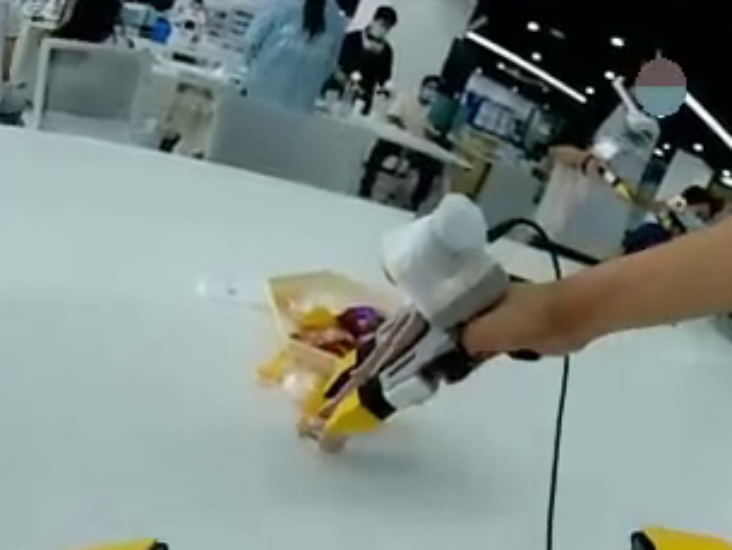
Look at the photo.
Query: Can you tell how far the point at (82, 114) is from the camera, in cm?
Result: 165.5 centimetres
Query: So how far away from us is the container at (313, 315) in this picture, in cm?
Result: 56.5 centimetres
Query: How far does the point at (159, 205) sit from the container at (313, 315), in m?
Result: 0.368 metres
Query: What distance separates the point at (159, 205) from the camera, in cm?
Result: 75.9 centimetres
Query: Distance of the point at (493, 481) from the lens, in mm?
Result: 443 millimetres
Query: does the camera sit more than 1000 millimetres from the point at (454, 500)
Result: No
